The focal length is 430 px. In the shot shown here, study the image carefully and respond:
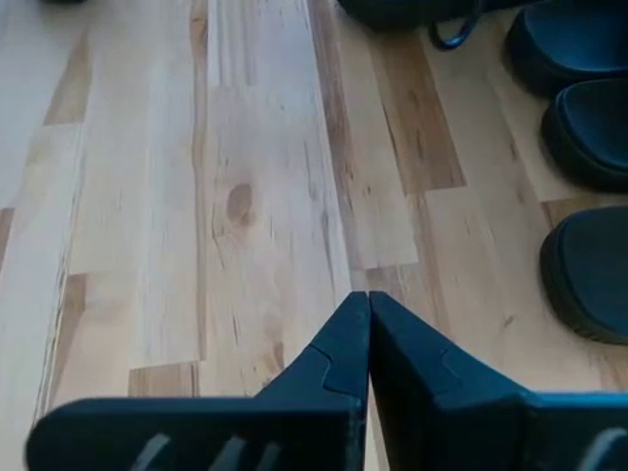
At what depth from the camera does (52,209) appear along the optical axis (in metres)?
0.290

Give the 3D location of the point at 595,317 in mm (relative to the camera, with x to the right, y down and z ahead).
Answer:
(148, 43, 214)

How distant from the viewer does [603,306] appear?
0.708 feet

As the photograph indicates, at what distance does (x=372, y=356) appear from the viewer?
87 millimetres

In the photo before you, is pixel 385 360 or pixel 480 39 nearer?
pixel 385 360

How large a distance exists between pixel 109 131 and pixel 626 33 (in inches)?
15.51

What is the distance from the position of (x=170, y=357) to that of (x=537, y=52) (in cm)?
32.4

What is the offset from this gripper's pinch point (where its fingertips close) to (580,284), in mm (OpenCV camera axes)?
(129, 8, 112)

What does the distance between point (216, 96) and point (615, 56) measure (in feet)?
0.973

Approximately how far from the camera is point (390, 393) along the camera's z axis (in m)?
0.080

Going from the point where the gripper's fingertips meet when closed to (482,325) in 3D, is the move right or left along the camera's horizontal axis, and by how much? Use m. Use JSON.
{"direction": "right", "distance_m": 0.083}

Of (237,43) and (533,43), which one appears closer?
(533,43)

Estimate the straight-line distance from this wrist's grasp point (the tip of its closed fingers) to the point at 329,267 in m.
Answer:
0.154

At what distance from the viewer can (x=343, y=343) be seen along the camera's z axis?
0.243ft

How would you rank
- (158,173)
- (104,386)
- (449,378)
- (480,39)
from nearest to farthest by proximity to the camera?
(449,378) < (104,386) < (158,173) < (480,39)

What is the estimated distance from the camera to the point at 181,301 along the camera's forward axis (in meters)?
0.257

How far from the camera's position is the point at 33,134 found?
0.321 metres

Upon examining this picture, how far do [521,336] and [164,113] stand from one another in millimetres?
291

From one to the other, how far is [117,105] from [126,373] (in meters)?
0.204

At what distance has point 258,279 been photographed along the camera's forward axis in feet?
0.857

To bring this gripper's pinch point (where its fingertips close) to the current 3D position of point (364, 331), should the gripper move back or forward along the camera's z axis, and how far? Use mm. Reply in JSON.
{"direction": "back", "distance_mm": 30}

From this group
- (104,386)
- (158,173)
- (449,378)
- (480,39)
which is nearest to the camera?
(449,378)

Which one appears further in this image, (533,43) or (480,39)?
(480,39)

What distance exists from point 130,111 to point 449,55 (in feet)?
0.839

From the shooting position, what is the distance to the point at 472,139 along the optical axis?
30.1cm

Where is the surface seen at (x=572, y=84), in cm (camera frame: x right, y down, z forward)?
(18.6, -10.8, 29.5)

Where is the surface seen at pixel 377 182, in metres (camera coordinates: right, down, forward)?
(0.044, -0.036, 0.288)
